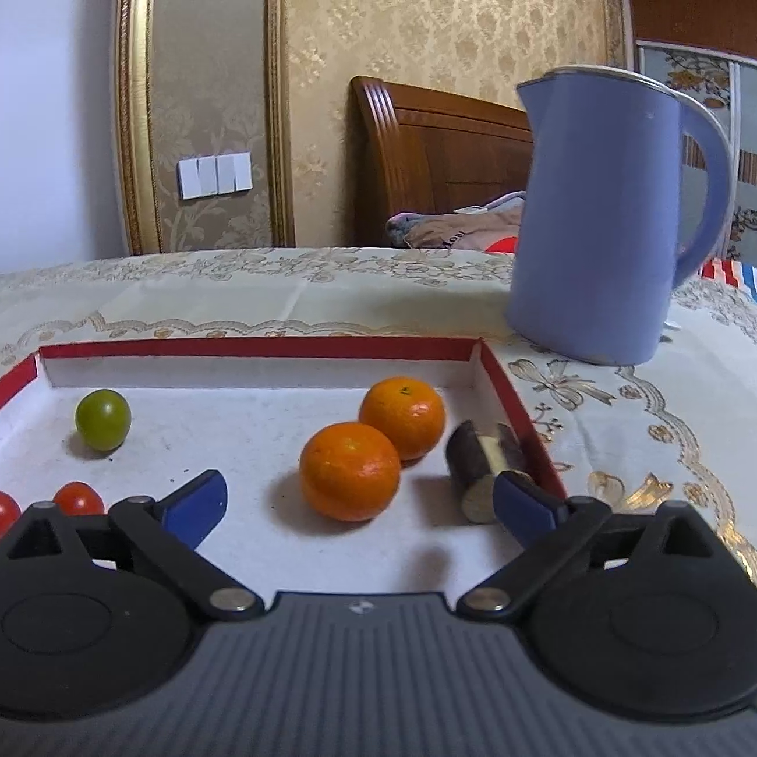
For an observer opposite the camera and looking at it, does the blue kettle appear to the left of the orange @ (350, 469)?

yes

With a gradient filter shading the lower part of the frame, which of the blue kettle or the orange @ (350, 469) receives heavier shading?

the orange

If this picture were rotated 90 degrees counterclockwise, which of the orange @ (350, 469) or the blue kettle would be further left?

the blue kettle

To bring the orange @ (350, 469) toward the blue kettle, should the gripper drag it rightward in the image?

yes

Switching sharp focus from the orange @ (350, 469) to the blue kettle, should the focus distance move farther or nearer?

farther

